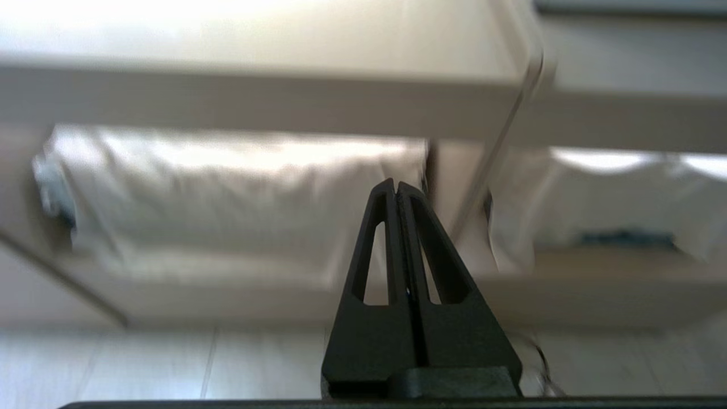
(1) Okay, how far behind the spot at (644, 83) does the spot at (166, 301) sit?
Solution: Around 52.4cm
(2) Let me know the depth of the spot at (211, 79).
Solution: Around 38.8cm
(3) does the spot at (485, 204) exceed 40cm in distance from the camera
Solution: Yes
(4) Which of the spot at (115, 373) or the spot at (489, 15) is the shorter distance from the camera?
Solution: The spot at (489, 15)
